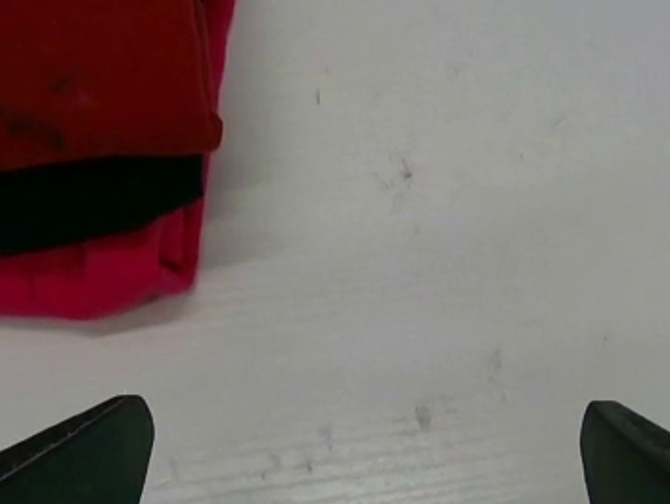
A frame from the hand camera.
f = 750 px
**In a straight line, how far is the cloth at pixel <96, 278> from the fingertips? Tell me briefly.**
Close to 10.9 cm.

